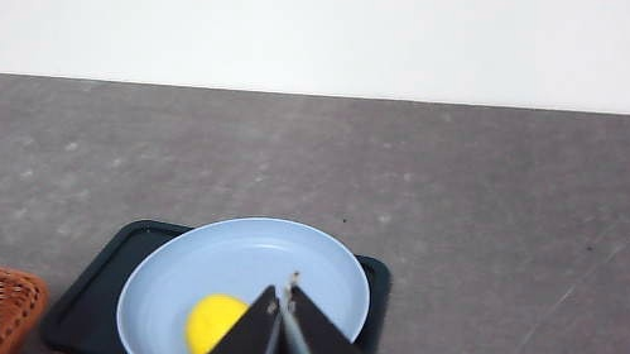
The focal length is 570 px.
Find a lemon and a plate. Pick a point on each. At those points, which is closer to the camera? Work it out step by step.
Lemon: pixel (212, 317), depth: about 40.0 cm
Plate: pixel (235, 258), depth: about 51.8 cm
Comparison: 40.0 < 51.8
Closer to the camera: lemon
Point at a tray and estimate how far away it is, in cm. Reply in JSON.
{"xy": [77, 325], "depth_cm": 47.4}
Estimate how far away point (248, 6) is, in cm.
78.6
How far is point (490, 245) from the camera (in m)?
0.54
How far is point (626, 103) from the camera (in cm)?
73.5
